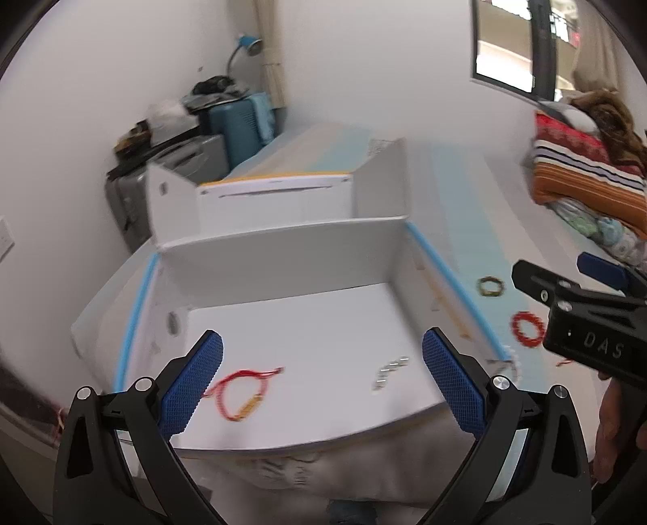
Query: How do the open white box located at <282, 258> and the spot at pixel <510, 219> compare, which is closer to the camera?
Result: The open white box located at <282, 258>, it seems.
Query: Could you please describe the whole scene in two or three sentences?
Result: A black gripper with blue textured pads is held over an open white box with blue edging, which contains a red item with a yellowish section and a short silvery item. The box rests on a surface with pale striped fabric, with a few small rings or bracelets lying to its right. Behind it are suitcases and a blue lamp on the left, and a window and a pile of textiles on the right.
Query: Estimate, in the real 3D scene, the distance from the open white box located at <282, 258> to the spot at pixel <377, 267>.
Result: Approximately 14.0 centimeters.
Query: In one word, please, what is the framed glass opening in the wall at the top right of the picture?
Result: Window
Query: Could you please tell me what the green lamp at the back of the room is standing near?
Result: The lamp is actually blue, and it is near the suitcases.
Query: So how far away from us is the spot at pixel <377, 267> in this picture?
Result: About 36.2 centimeters.
